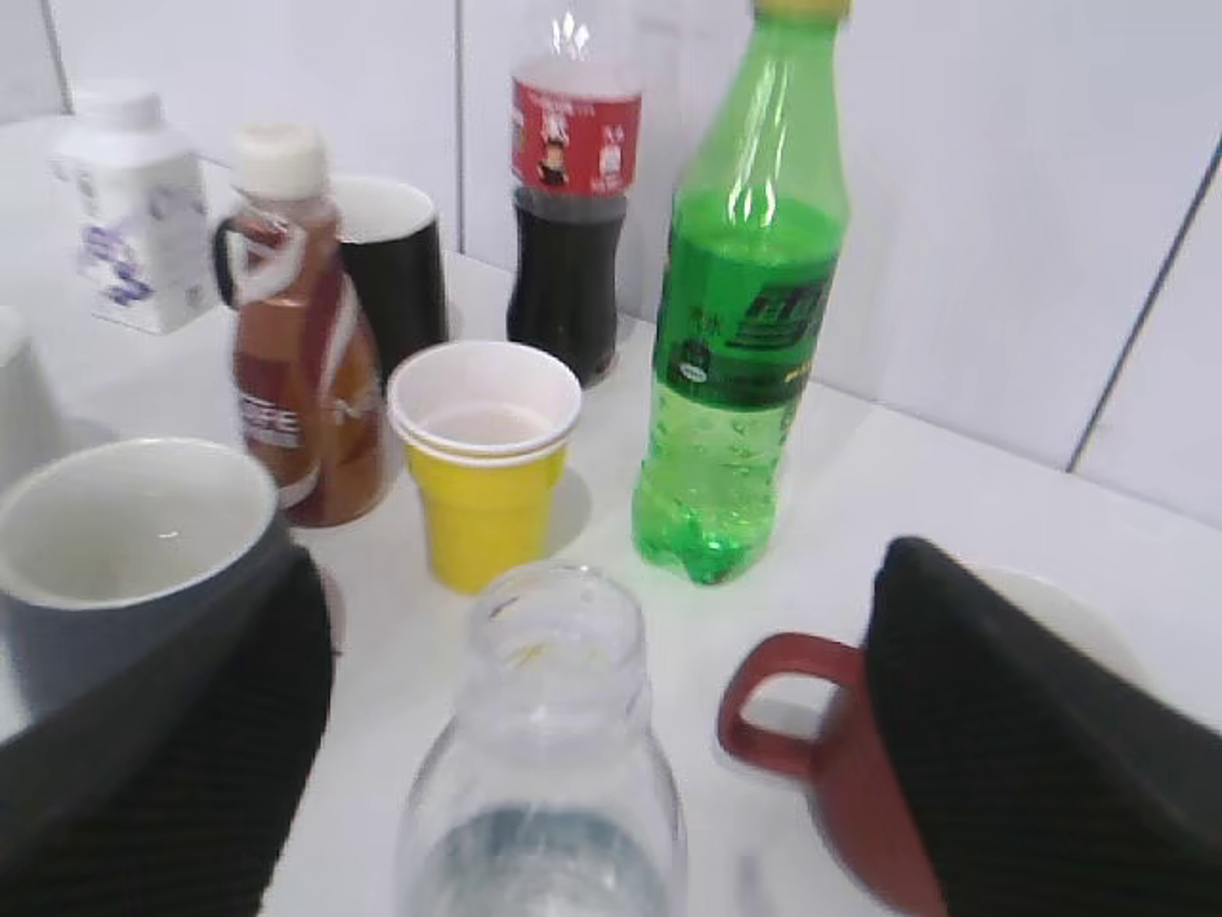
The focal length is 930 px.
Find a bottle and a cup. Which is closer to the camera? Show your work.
Bottle: pixel (760, 201), depth: about 28.9 cm
Cup: pixel (485, 440), depth: about 34.7 cm
Compare the depths: 28.9 < 34.7
Answer: bottle
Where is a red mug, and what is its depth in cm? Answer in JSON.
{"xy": [860, 807], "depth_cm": 27.1}
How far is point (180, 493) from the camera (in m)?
0.313
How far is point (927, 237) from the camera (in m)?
0.470
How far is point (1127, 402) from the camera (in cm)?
45.8
